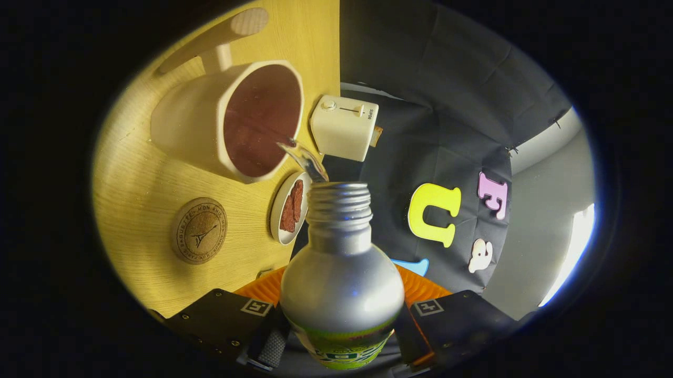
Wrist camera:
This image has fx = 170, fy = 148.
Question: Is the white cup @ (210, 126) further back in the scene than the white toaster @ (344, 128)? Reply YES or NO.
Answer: NO

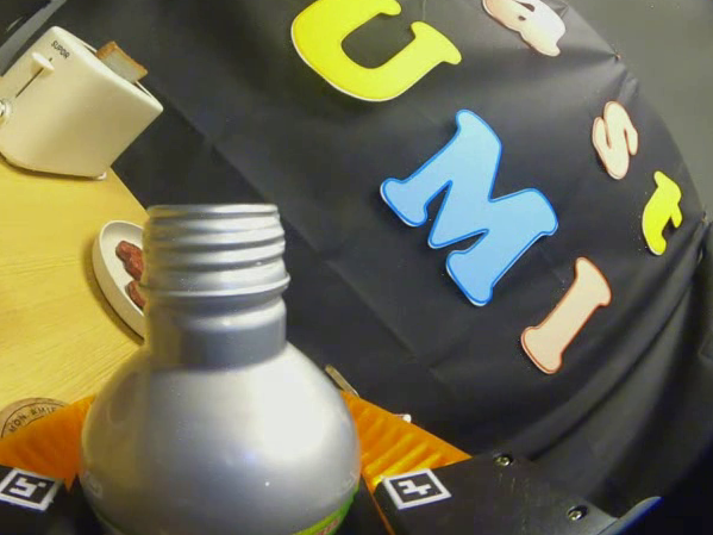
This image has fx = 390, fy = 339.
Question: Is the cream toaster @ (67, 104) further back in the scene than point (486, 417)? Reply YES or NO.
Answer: NO

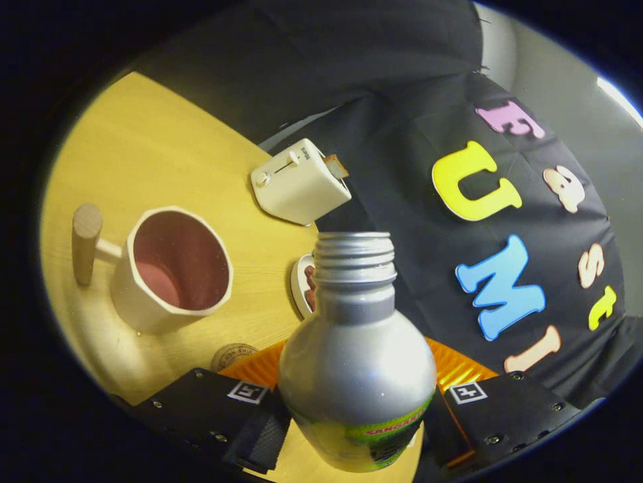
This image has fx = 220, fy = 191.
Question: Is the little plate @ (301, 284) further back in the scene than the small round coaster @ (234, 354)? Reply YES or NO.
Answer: YES

